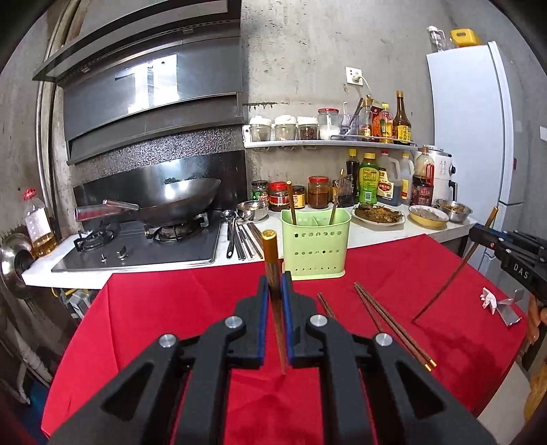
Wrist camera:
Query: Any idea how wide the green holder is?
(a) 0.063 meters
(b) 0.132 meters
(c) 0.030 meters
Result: (b) 0.132 meters
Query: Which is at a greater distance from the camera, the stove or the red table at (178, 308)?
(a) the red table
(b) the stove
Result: (b) the stove
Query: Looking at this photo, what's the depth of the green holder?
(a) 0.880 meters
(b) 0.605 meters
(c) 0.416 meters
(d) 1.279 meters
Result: (c) 0.416 meters
